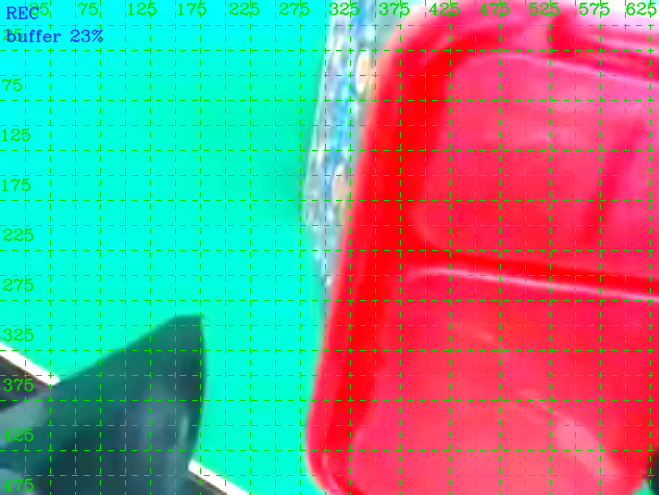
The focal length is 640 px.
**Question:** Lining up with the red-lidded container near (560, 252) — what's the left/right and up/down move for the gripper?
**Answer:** Correction is 1.2 cm to the right and 3.0 cm up.

